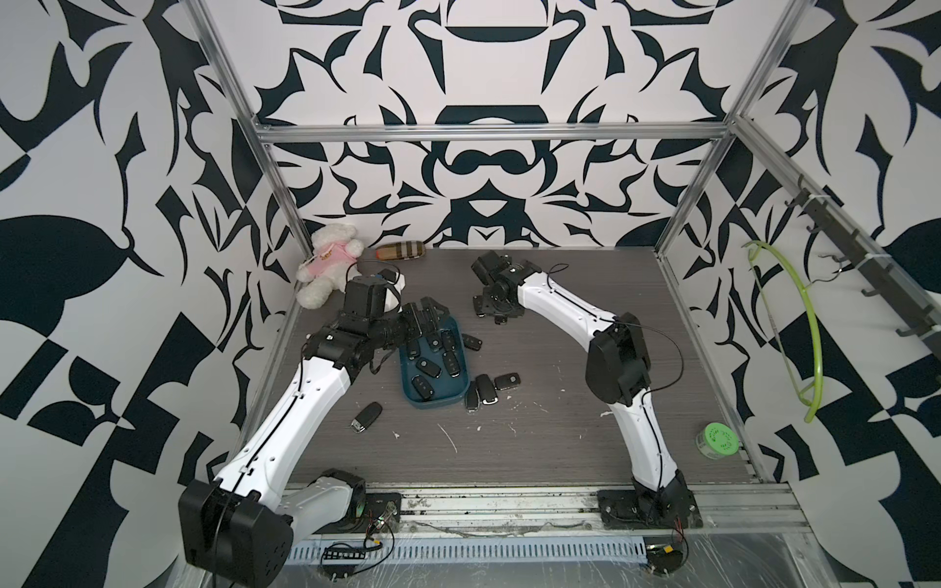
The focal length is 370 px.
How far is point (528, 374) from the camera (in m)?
0.945
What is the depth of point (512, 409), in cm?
89.5
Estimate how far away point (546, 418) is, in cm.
88.7
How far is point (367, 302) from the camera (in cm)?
57.5
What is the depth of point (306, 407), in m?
0.466
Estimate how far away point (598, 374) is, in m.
0.578
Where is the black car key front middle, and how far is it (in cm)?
(488, 395), 90.2 cm
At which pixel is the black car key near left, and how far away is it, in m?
(370, 415), 0.870 m
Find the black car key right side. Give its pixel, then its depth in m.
(451, 357), 0.960 m
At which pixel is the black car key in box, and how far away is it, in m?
(449, 346), 0.980 m
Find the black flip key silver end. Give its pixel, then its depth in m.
(472, 402), 0.895 m
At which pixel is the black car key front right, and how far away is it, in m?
(511, 380), 0.924 m
